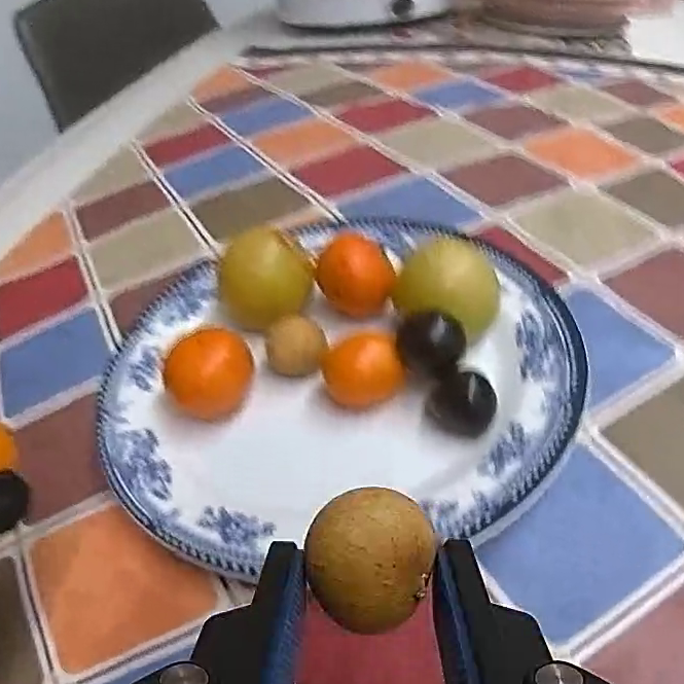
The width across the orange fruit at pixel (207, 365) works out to 38 mm.
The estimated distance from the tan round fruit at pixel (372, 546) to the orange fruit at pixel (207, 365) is 164 mm.
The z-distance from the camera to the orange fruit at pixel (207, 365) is 255 mm.
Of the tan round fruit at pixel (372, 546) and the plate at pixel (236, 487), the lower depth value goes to the tan round fruit.
